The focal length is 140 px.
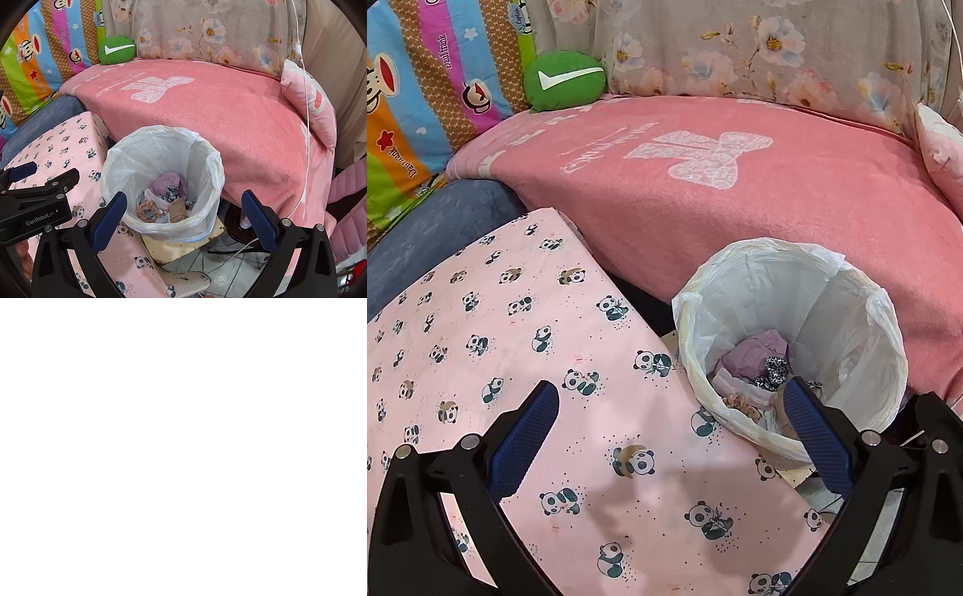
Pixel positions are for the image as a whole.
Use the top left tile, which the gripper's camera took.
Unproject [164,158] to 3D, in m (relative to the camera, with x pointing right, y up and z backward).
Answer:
(-0.059, -0.012, -0.411)

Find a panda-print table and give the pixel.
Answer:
[58,147]

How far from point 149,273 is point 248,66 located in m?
0.972

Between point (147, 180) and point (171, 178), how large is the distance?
77mm

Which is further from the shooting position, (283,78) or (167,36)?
(167,36)

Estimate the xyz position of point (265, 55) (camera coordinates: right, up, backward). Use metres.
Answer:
(0.458, 0.558, -0.556)

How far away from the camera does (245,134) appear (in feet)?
1.011

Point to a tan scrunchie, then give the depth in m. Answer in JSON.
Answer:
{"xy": [147, 212], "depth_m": 0.382}

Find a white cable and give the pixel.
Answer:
(306, 114)

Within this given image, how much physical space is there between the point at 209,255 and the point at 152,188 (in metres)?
0.656

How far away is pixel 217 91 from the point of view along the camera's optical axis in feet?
1.512

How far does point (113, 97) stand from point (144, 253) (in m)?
0.486

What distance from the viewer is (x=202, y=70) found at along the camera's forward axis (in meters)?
0.633

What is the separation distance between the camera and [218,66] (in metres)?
0.701

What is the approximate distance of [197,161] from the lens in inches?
13.78

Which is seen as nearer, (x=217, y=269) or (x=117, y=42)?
(x=217, y=269)

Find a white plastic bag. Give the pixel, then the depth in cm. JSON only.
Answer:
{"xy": [160, 147], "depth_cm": 38.2}

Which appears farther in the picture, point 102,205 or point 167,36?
point 167,36

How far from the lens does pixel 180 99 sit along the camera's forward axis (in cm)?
41.5

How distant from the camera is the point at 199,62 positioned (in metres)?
0.774

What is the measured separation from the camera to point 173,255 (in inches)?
14.04

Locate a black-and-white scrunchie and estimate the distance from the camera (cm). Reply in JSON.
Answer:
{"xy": [172, 192], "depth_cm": 40.5}
